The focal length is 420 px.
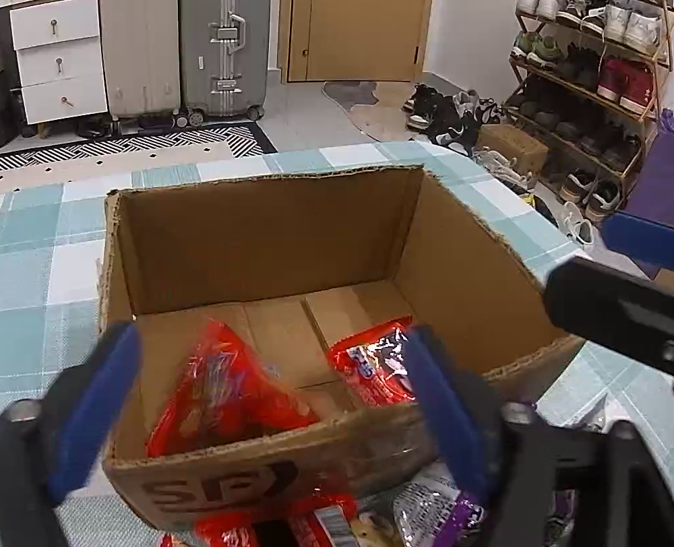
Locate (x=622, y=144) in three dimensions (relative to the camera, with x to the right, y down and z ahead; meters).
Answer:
(1.752, -0.684, 1.975)

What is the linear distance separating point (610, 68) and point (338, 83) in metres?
2.15

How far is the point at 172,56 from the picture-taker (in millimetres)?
1982

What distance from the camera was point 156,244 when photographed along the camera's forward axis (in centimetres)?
30.5

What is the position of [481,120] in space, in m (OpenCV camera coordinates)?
(0.950, -0.936, 2.409)

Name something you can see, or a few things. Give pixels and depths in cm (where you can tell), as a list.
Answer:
- open cardboard box (276,226): 33.6 cm
- red chip bag (223,388)
- red sandwich-cookie packet (367,368)

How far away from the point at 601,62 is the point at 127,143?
8.776 ft

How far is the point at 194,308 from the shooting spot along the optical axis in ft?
1.19

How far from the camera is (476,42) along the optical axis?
2858 millimetres

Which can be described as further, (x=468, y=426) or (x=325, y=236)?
(x=325, y=236)

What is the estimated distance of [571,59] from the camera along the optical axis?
1950mm

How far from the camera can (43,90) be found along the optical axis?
1.71 meters

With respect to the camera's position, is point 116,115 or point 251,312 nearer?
point 251,312

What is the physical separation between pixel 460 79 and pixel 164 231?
11.490 ft

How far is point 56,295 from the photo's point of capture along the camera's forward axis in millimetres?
357

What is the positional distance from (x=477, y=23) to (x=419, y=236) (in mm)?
3280

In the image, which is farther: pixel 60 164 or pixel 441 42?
pixel 441 42

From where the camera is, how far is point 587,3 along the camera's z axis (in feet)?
5.59
